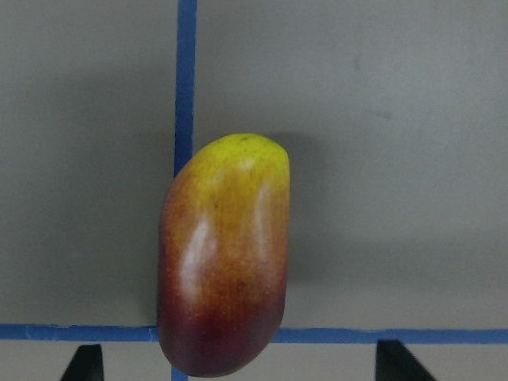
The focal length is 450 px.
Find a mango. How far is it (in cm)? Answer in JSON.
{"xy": [225, 208], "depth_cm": 18.8}
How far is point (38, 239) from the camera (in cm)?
24.8
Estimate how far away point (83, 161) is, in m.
0.239
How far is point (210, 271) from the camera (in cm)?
19.2
